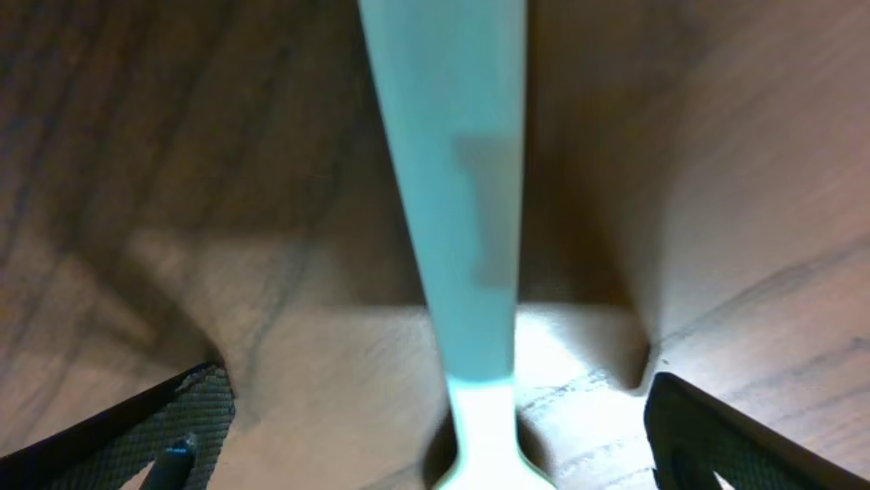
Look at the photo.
Input: Work out how much the end effector should move sideways and vertically to point at the white fork at (445, 42).
Output: 0.2 centimeters to the right and 7.1 centimeters up
